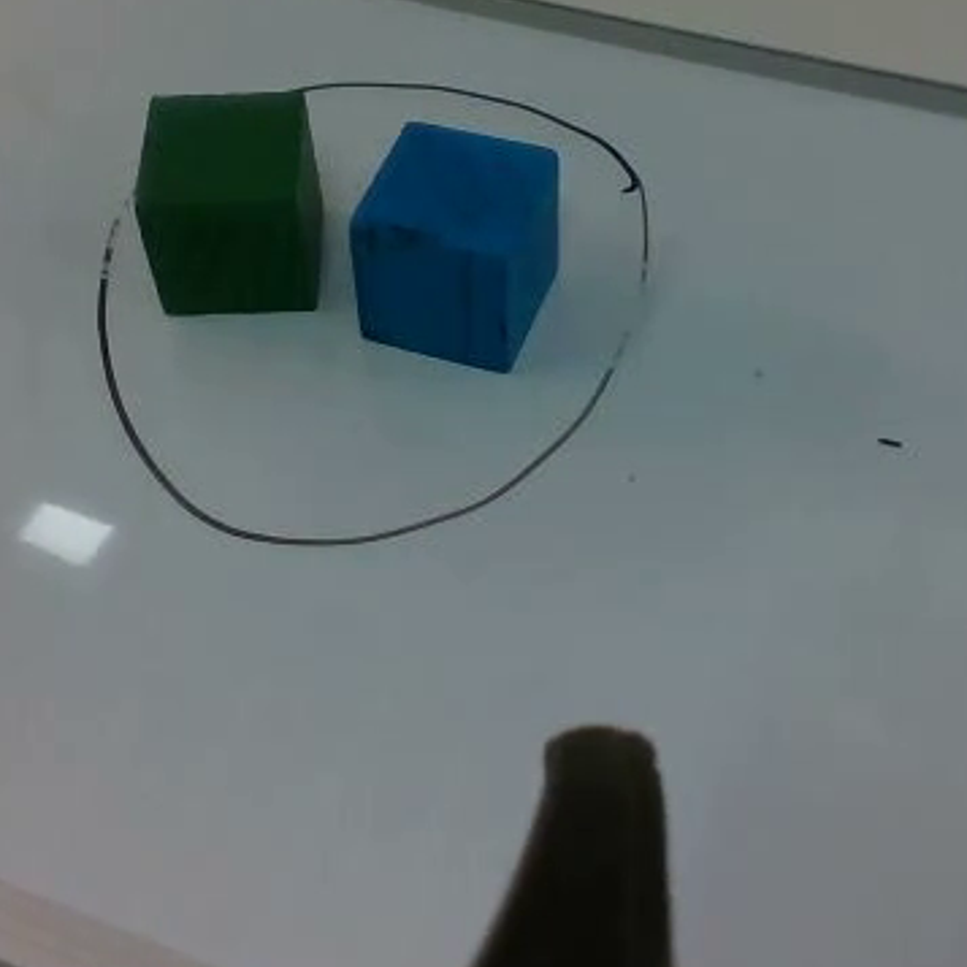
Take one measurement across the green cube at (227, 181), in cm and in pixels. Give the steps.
Real size ~ 6.6 cm
Edge pixels: (225, 94), (231, 308)
Size in the image = sqrt((231 - 225)**2 + (308 - 94)**2) = 214 px
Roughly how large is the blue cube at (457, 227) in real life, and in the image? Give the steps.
Real size ~ 6.8 cm
Edge pixels: (431, 355), (477, 134)
Size in the image = sqrt((477 - 431)**2 + (355 - 134)**2) = 226 px
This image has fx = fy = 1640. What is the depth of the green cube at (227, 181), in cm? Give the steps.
Distance from the camera = focal length * real size / size in the image = 1640 * 6.6 / 214 = 50.6 cm
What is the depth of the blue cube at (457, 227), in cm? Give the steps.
Distance from the camera = focal length * real size / size in the image = 1640 * 6.8 / 226 = 49.3 cm
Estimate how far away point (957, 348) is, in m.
0.509
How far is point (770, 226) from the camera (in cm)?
54.8
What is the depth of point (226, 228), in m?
0.494
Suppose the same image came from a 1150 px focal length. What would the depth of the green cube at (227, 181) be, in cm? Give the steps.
Distance from the camera = focal length * real size / size in the image = 1150 * 6.6 / 214 = 35.5 cm
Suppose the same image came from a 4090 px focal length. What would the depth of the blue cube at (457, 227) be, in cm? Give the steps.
Distance from the camera = focal length * real size / size in the image = 4090 * 6.8 / 226 = 123.1 cm
